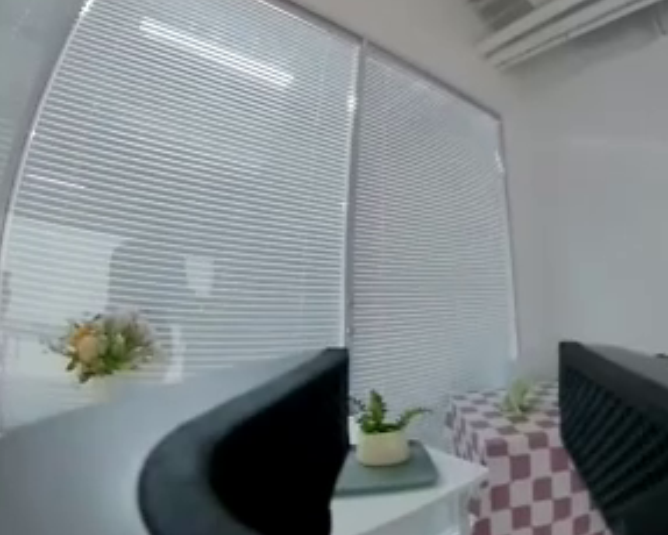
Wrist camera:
The spot at (506, 282) — depth? Use metres. Around 1.74 m.
Which is further off, the spot at (194, 343) or the spot at (534, 77)? Farther: the spot at (534, 77)
which one is more distant the spot at (361, 5) or the spot at (569, 122) The spot at (569, 122) lies farther out.
Compute the depth of the spot at (555, 229) in camera coordinates. Use metres. Roughly 1.73 m.
